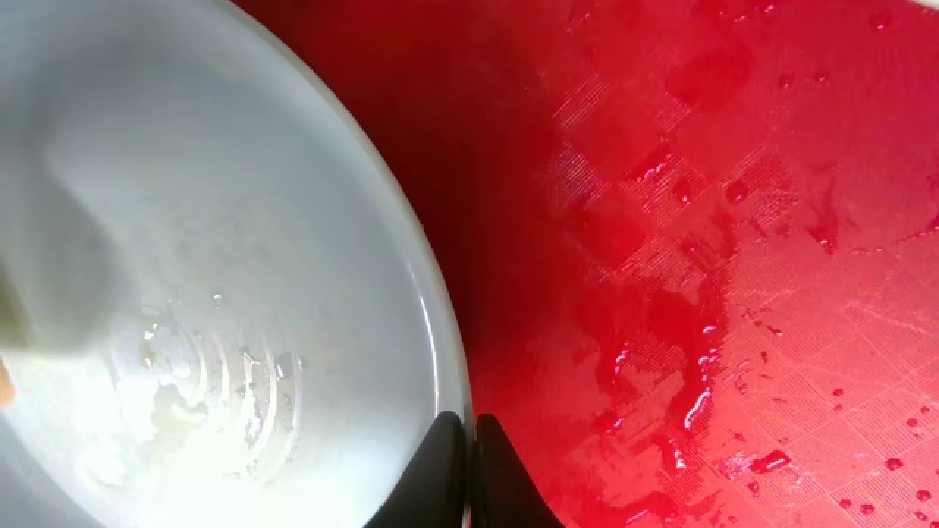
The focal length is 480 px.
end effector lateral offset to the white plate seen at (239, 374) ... left 57 mm
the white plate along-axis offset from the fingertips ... 26 mm
